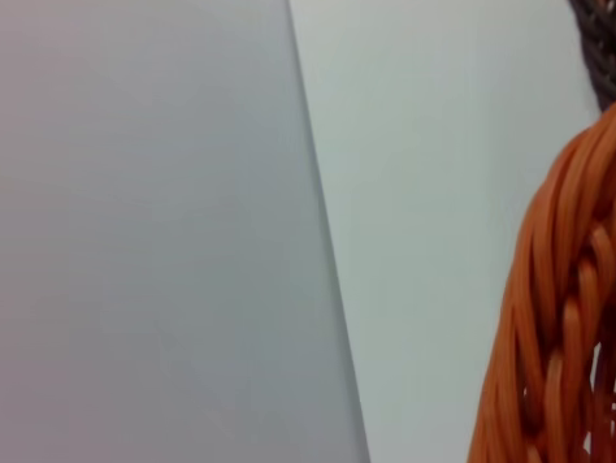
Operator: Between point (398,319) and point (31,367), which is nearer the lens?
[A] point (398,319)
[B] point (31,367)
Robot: B
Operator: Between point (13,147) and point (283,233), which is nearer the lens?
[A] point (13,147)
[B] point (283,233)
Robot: A
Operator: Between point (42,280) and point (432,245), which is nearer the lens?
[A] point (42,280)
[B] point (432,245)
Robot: A
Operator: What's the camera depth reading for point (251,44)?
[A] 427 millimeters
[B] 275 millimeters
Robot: A
